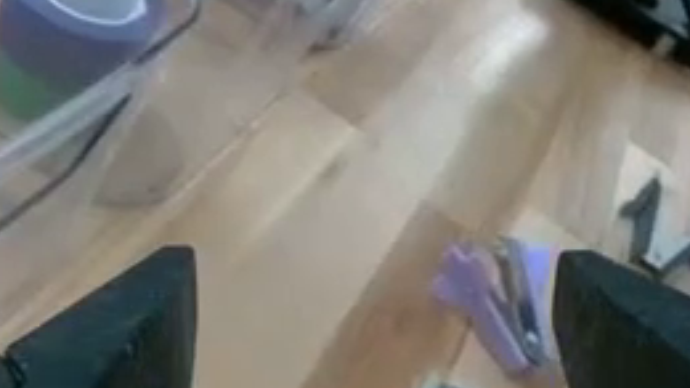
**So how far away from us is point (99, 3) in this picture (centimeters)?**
30 cm.

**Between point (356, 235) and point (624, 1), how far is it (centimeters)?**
45 cm.

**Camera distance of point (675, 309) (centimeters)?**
9 cm.

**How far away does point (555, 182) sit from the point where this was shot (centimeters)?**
47 cm.

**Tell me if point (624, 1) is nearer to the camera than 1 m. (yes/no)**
Yes.

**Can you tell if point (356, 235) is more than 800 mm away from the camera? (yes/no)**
No.

